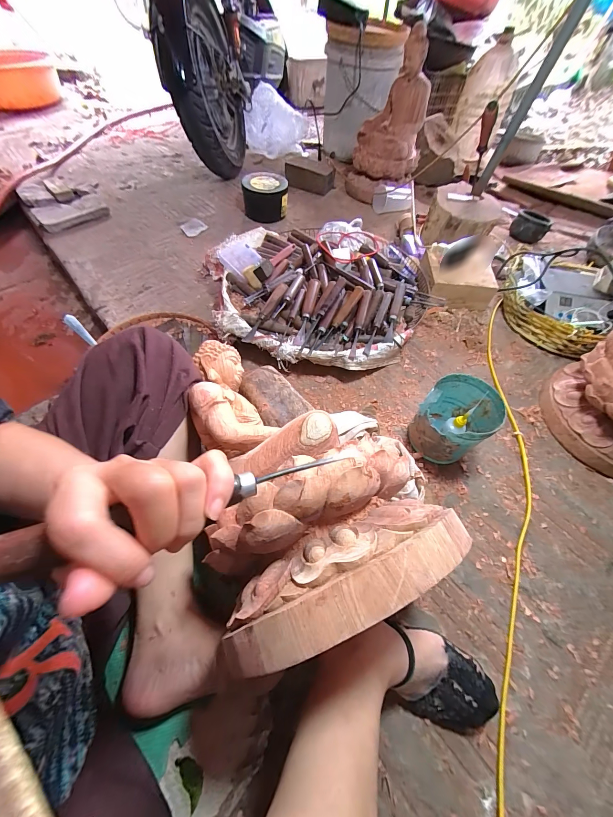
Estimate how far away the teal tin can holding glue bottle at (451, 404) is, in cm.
48.7
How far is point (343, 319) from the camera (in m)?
0.595
